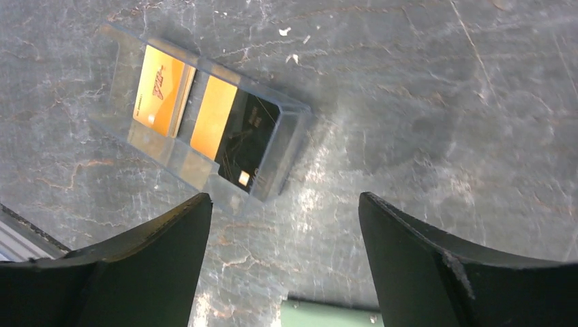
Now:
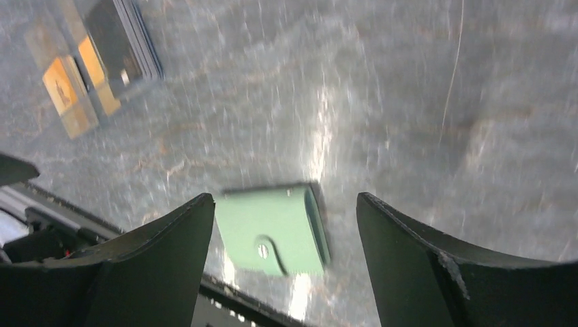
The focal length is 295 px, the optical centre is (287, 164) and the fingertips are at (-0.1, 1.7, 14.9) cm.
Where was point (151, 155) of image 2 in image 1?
[207, 243]
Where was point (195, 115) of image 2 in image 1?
[271, 219]
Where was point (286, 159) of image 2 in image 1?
[369, 282]
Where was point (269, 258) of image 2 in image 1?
out of view
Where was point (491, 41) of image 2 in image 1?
out of view
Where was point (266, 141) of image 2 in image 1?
[349, 261]
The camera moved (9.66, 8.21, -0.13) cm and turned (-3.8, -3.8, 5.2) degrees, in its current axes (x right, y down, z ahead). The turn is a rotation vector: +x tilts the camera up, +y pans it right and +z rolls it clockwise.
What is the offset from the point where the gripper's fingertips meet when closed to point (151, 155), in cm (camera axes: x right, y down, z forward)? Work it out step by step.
In image 1: (207, 243)
Lens distortion: small
Without the rotation = (207, 243) rotated by (3.8, 3.8, -5.2) degrees = (235, 227)
Shift in x = 235 - 151 = 84 px
Pixels from centre = 235 - 287 = -52 px
Depth = (focal length * move right - pixels from centre * move ahead) / shift = (295 * 9.66 - (-52) * (-0.13)) / 84 = (2849.7 - 6.76) / 84 = 2842.94 / 84 = 33.8 cm
Right of the camera = (x - centre x) * depth / focal length = (151 - 287) * 33.8 / 295 = -15.6 cm
Down from the camera = (y - centre y) * depth / focal length = (155 - 164) * 33.8 / 295 = -1.0 cm
From the fingertips = (right, down, depth) - fingertips = (-15.6, -1.0, 33.8) - (-0.1, 1.7, 14.9) = (-15.5, -2.7, 18.9) cm
Between the fingers? no
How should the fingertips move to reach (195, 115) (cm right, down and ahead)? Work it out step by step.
In image 1: (271, 219)
Lens distortion: small
Without the rotation = (271, 219) rotated by (3.8, 3.8, -5.2) degrees = (295, 199)
Shift in x = 295 - 195 = 100 px
Pixels from centre = 295 - 287 = 8 px
Depth = (focal length * move right - pixels from centre * move ahead) / shift = (295 * 9.66 - 8 * (-0.13)) / 100 = (2849.7 - (-1.04)) / 100 = 2850.74 / 100 = 28.5 cm
Right of the camera = (x - centre x) * depth / focal length = (195 - 287) * 28.5 / 295 = -8.9 cm
Down from the camera = (y - centre y) * depth / focal length = (115 - 164) * 28.5 / 295 = -4.7 cm
From the fingertips = (right, down, depth) - fingertips = (-8.9, -4.7, 28.5) - (-0.1, 1.7, 14.9) = (-8.8, -6.4, 13.6) cm
Between the fingers? no
